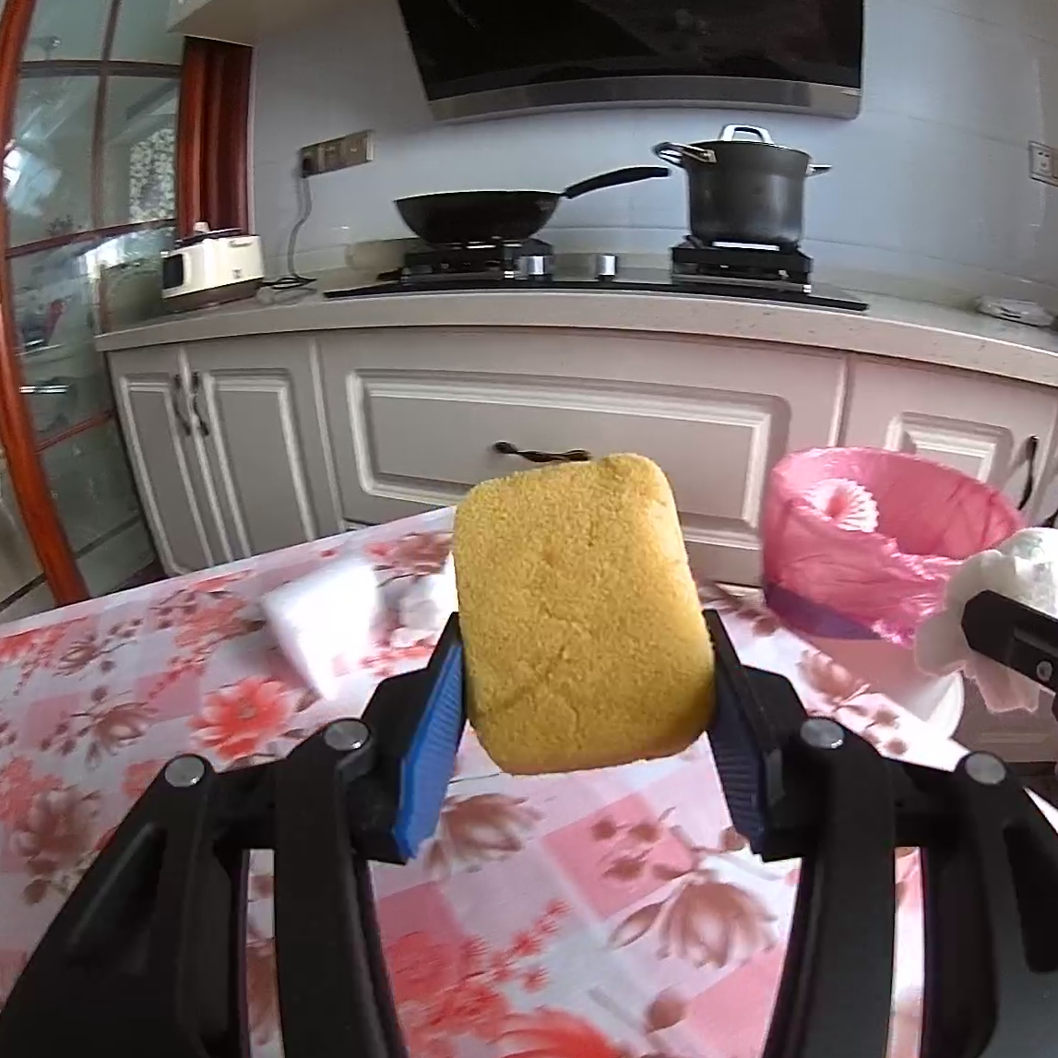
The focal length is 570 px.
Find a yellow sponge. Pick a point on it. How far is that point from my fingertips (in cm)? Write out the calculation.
Where the fingertips would meet: pixel (583, 635), depth ≈ 13.1 cm
Yellow sponge: pixel (584, 614), depth ≈ 10.6 cm
Ahead = object depth - fingertip depth = 10.6 - 13.1 = -2.5 cm
Right of the fingertips ≈ 0.0 cm
Down from the fingertips ≈ -1.1 cm
Straight-line distance = √(ahead² + right² + down²) = √((-2.5)² + 0.0² + (-1.1)²) = 2.7 cm
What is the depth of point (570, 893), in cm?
21.2
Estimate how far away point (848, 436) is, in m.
0.61
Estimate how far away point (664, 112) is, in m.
0.98
